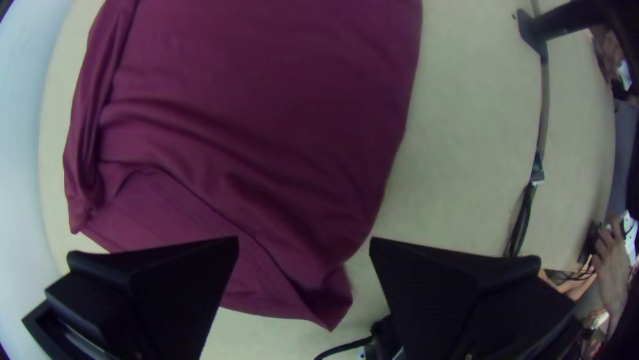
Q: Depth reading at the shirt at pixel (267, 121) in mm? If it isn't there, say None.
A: 161 millimetres.
